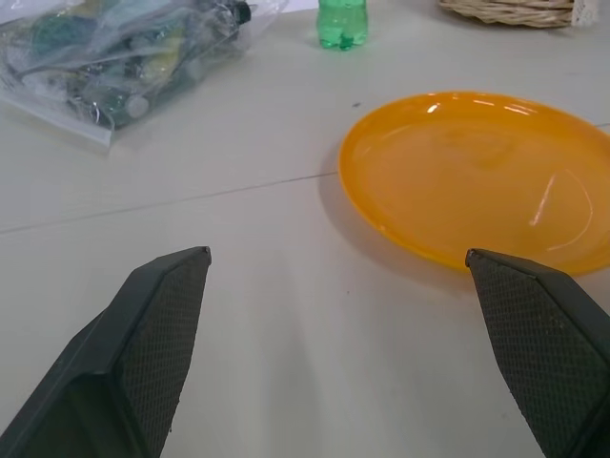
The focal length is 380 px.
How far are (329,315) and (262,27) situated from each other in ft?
1.48

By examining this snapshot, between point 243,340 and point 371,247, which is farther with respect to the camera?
point 371,247

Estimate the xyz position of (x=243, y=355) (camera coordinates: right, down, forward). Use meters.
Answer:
(-0.031, 0.063, 0.189)

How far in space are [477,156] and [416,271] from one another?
5.06 inches

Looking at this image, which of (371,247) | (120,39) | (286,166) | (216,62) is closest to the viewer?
(371,247)

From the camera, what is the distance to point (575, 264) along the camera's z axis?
0.673 feet

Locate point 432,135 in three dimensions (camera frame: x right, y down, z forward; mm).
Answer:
(105, -79, 312)

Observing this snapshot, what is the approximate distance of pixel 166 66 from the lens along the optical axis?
1.246ft

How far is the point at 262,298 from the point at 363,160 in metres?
0.13

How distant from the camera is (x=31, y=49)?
361mm

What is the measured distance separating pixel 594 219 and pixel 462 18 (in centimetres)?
38.7

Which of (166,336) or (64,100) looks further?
(64,100)

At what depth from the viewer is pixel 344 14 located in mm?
434

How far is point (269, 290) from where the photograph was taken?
0.714 ft

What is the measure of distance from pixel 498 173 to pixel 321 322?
0.585 feet

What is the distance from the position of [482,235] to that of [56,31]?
1.426ft

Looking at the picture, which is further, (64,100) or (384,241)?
(64,100)

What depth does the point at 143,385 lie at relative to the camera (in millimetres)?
62

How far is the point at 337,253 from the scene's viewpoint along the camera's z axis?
234mm

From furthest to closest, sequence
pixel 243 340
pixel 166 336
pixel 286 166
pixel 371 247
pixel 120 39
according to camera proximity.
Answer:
pixel 120 39
pixel 286 166
pixel 371 247
pixel 243 340
pixel 166 336

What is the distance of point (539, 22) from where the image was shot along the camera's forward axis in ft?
1.45

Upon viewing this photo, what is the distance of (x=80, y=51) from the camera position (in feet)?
1.18

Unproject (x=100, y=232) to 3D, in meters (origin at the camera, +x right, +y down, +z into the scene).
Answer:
(-0.145, 0.001, 0.264)
